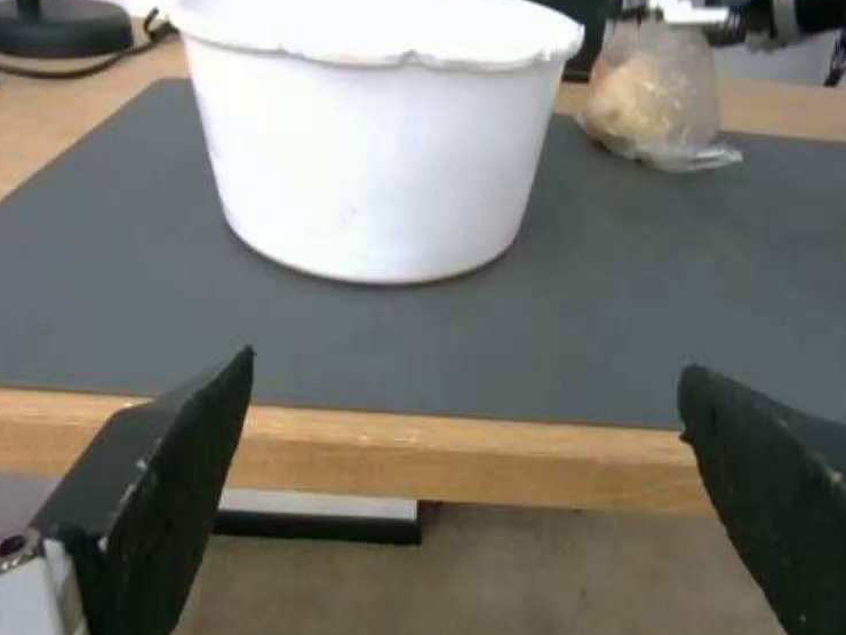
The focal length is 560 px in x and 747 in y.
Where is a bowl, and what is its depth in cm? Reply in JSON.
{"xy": [376, 131], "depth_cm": 24.1}
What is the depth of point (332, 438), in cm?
21.8
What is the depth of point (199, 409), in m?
0.101
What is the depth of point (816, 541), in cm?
8.8
